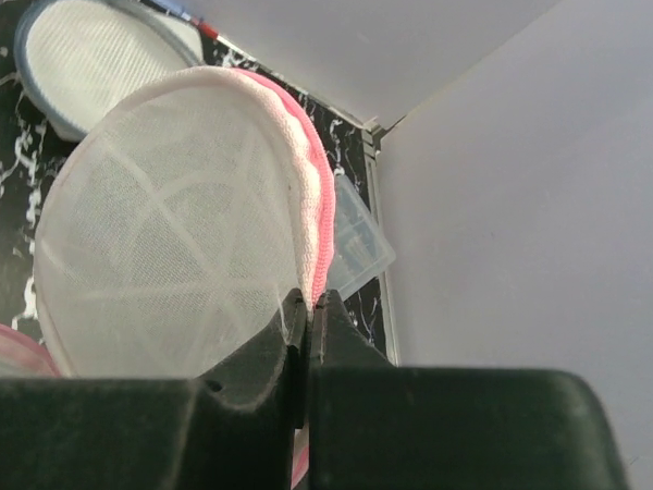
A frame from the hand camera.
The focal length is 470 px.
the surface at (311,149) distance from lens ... 14.8 cm
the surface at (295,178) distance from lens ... 14.4 cm
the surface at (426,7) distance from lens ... 64.6 cm
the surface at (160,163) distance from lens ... 18.6 cm
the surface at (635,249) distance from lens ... 46.1 cm
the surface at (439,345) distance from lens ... 61.2 cm
